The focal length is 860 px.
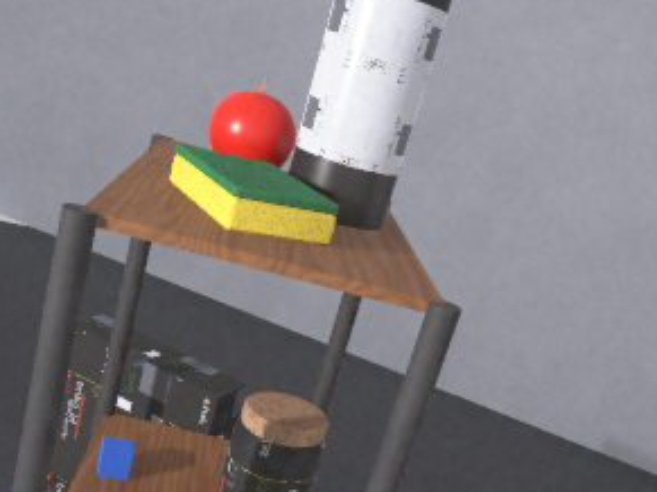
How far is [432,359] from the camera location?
0.459 m

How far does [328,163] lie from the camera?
0.589 m

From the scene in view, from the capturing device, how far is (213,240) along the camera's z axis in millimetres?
455

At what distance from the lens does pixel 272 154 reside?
662 mm

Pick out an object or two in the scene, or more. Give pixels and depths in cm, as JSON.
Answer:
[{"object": "sponge", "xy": [253, 197], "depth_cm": 48.5}]

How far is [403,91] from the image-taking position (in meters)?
0.583

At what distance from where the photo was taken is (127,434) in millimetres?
774
